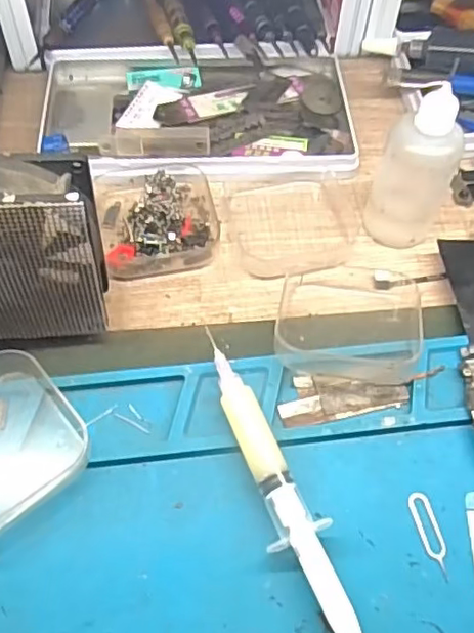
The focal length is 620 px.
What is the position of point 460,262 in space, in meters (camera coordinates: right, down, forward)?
(0.109, -0.026, 0.305)

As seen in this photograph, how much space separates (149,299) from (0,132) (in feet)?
0.481

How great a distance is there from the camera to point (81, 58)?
0.384 metres

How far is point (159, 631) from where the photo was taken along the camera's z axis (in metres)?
0.215

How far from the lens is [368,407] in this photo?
267 millimetres

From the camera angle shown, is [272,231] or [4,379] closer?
[4,379]

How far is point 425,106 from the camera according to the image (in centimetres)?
27.1

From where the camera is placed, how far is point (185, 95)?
1.215 ft

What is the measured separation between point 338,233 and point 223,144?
0.087 m

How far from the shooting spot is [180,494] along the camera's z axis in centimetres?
24.3

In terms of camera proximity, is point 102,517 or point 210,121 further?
point 210,121

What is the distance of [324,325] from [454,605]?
128mm

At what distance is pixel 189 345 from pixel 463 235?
15.9cm

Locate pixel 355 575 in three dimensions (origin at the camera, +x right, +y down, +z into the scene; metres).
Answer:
(0.044, 0.096, 0.229)

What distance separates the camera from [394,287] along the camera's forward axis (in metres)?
0.306

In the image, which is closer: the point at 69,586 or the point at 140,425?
the point at 69,586

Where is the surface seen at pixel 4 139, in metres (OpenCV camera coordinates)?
(-0.133, -0.101, 0.353)

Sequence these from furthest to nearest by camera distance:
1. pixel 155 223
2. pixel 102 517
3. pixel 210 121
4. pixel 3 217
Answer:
pixel 210 121, pixel 155 223, pixel 102 517, pixel 3 217

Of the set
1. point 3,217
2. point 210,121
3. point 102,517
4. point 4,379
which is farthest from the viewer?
point 210,121

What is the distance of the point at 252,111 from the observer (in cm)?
36.7

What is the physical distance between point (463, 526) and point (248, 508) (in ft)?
0.273

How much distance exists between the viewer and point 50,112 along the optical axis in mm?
364

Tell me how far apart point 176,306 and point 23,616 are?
0.146m
